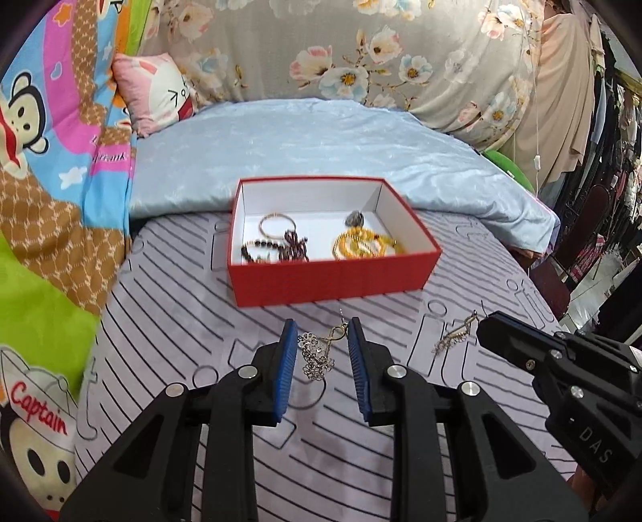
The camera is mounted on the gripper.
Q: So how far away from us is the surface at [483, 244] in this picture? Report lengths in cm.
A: 39.1 centimeters.
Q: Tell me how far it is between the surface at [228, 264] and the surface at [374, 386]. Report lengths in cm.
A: 17.4 centimeters.
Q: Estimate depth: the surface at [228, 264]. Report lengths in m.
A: 0.211 meters.
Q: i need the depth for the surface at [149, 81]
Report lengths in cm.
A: 50.1 centimeters.
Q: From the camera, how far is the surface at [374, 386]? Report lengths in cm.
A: 7.4 centimeters.
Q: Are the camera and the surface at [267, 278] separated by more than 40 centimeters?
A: No.
